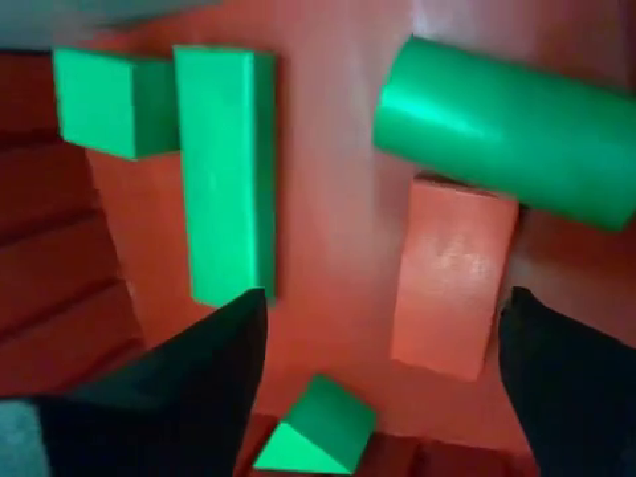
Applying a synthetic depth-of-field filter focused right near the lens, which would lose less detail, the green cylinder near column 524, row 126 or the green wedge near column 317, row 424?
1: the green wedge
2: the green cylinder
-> 2: the green cylinder
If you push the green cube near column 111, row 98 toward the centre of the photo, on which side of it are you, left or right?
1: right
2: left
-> 2: left
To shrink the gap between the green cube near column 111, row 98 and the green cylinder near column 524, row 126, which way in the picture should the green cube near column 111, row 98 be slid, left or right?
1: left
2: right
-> 2: right
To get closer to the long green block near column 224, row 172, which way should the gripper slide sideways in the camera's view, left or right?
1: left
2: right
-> 1: left
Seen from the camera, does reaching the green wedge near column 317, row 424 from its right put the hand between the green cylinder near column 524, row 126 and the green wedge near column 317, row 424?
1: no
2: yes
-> 2: yes
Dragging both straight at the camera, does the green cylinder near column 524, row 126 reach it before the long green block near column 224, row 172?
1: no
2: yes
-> 2: yes
